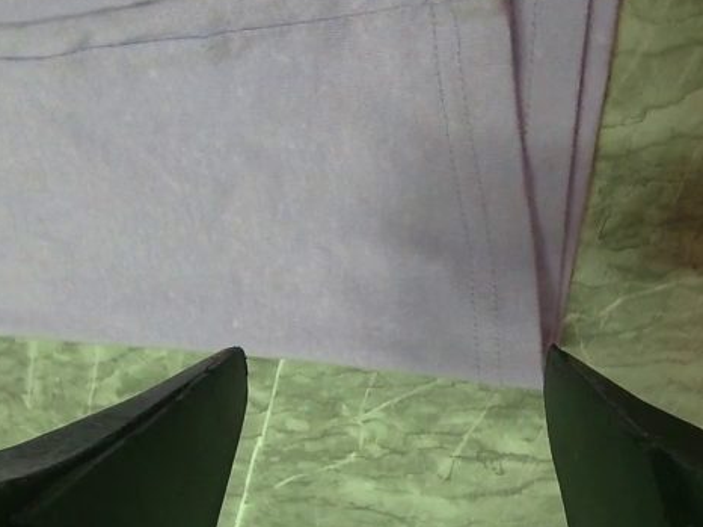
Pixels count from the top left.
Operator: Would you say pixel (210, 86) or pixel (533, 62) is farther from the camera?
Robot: Probably pixel (210, 86).
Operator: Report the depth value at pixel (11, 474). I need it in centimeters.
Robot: Close to 7.5 cm.
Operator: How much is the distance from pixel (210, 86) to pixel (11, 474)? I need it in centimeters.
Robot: approx 13.9 cm
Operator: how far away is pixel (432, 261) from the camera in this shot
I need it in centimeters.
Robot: Depth: 19.1 cm.
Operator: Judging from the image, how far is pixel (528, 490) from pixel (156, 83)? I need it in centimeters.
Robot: I'd say 19.4 cm.
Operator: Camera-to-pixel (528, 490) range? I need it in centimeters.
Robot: Roughly 22.0 cm from the viewpoint.
